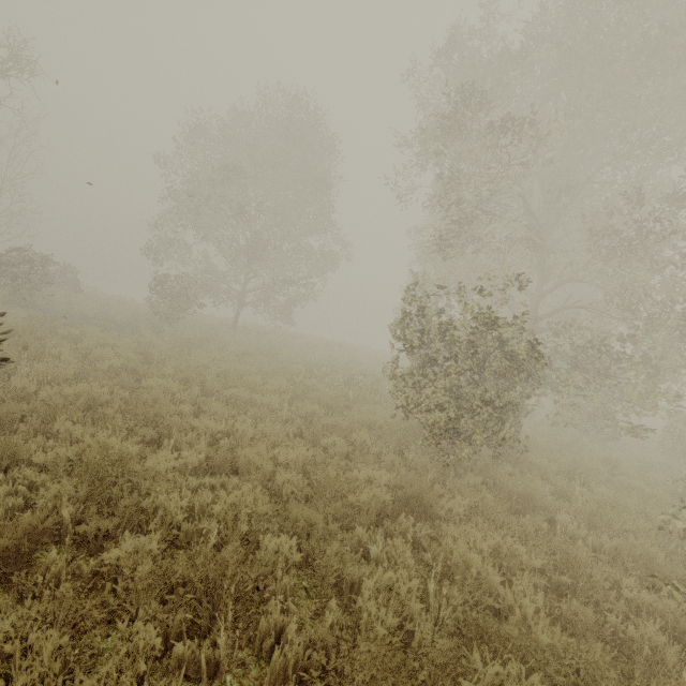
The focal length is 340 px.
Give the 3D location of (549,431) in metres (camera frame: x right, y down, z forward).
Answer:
(7.16, 3.07, 11.91)

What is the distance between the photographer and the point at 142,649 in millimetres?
2395

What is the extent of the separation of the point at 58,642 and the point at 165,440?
11.2ft

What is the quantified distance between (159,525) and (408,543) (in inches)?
114

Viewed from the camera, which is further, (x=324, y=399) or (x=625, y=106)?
(x=625, y=106)

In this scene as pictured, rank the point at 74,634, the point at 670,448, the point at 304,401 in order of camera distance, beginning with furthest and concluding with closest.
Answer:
the point at 670,448, the point at 304,401, the point at 74,634

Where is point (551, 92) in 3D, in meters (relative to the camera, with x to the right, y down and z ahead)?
(8.19, -9.83, 13.48)

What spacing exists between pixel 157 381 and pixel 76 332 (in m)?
5.22

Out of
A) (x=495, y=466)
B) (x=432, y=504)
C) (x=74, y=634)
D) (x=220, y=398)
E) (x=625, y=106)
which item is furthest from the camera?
(x=625, y=106)

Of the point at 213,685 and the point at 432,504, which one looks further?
the point at 432,504

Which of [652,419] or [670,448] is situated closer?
[670,448]

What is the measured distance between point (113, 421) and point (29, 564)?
2.25m

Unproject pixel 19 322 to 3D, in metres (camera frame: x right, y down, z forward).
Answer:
(-10.10, -0.65, 10.72)

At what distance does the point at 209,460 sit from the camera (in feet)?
17.9

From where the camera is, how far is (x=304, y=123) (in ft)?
65.4

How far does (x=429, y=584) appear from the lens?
345cm

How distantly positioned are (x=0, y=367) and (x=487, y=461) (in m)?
8.31

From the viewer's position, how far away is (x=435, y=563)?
3.75 meters

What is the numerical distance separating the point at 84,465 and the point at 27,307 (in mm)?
18434

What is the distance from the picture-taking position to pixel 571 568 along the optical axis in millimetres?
4562

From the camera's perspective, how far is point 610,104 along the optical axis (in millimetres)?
11516

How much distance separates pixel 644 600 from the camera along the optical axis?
3.81 metres

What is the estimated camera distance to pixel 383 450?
7297mm
